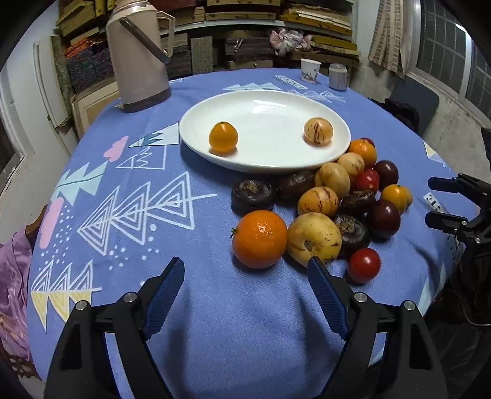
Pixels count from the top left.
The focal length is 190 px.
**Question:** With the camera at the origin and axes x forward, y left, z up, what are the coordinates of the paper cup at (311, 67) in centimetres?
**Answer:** (47.3, -21.7, 47.7)

